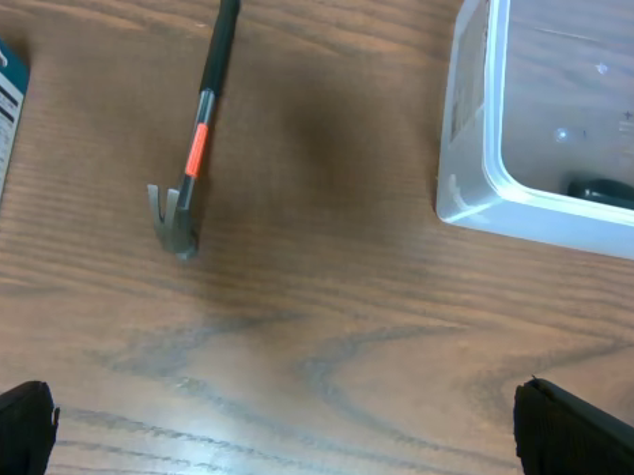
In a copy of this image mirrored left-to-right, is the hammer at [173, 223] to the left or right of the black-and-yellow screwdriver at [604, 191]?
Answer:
Right
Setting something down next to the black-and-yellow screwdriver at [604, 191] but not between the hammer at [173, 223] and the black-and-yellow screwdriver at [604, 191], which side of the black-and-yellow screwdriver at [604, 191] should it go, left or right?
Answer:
Right
